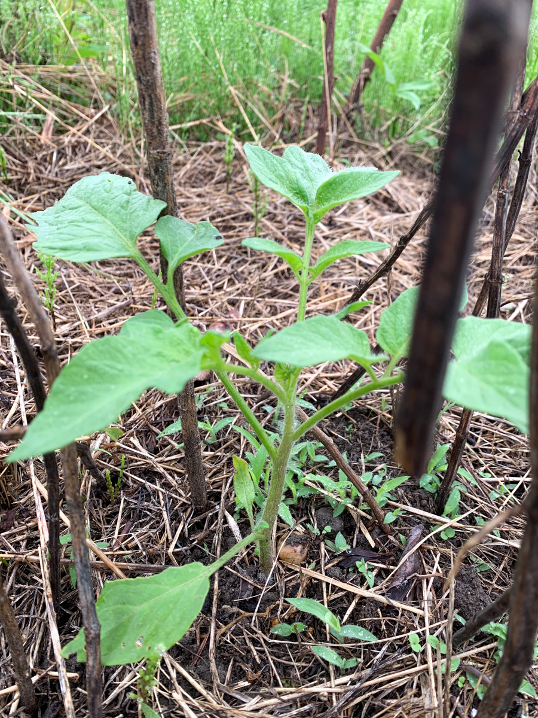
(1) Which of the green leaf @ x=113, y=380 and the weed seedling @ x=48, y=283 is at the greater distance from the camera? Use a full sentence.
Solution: Of the green leaf @ x=113, y=380 and the weed seedling @ x=48, y=283, the more remote from the camera is the weed seedling.
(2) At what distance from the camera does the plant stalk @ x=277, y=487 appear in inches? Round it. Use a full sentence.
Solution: The camera is separated from the plant stalk @ x=277, y=487 by 17 inches.
